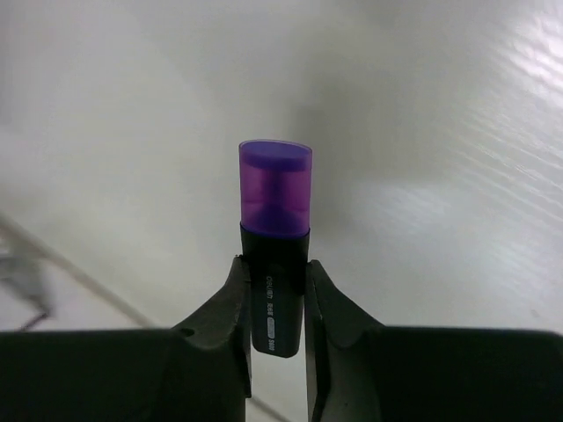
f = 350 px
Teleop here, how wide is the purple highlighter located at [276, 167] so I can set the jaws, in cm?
2.5 cm

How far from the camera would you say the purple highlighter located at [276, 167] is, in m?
0.114 m

